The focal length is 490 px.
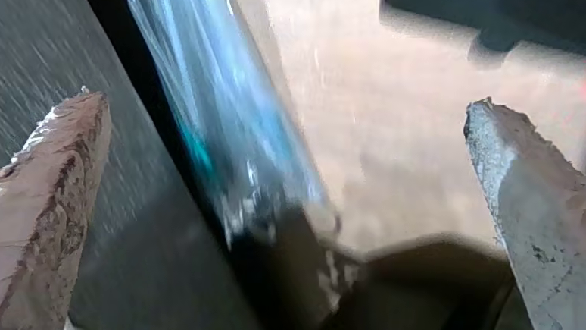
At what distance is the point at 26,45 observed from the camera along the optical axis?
1.329 ft

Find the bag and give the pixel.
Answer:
(204, 61)

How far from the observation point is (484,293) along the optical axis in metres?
0.579

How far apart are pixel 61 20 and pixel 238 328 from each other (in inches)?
22.61

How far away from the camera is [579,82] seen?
360mm

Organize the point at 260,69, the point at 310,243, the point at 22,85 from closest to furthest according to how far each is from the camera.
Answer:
the point at 22,85, the point at 260,69, the point at 310,243

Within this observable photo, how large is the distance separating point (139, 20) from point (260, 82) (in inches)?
6.09

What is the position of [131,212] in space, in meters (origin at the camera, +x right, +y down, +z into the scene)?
(-0.192, 0.056, 0.563)

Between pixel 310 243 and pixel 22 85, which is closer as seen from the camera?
pixel 22 85

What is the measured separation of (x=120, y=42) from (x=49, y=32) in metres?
0.073

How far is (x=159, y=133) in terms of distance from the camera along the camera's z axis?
0.555m

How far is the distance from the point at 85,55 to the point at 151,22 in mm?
77

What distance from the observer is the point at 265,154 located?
0.635m

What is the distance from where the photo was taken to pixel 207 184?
0.647 metres

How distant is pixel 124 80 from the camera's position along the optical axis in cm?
49.4

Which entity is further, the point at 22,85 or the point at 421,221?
the point at 421,221

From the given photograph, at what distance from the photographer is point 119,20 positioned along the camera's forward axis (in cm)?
46.4

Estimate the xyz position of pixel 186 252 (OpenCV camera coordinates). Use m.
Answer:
(-0.148, 0.119, 0.665)
